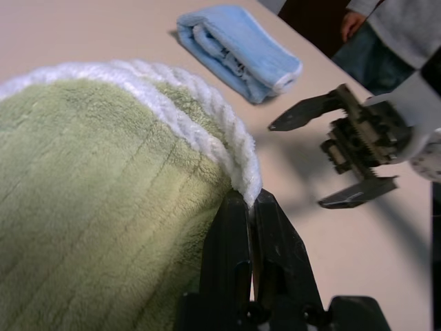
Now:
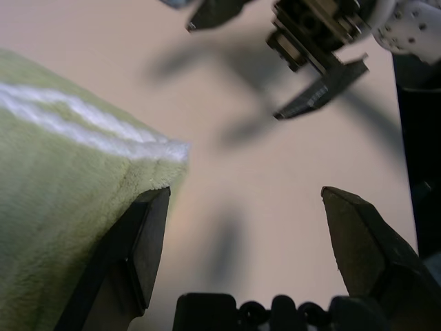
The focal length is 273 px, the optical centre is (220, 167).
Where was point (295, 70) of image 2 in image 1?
[340, 173]
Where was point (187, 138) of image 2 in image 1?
hidden
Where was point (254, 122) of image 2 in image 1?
[298, 203]
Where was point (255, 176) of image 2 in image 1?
hidden
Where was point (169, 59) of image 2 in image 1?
hidden
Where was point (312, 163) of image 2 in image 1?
[339, 249]
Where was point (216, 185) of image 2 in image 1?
hidden
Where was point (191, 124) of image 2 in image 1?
hidden
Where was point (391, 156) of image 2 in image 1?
[414, 265]
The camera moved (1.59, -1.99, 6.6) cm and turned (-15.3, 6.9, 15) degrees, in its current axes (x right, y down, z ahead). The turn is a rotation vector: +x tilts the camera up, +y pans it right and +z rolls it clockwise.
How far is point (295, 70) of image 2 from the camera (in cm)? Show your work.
Match in image 1: (340, 173)
Lens distortion: small
With the camera's turn undone = (340, 173) rotated by (15.3, -6.9, -15) degrees = (295, 73)
Disparity in y = 73 - 70 = 3 px, too small to triangulate
Depth by eye ≈ 19.7 cm
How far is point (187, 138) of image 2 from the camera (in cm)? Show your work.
Match in image 1: hidden, so can't triangulate
Depth by eye ≈ 19.0 cm
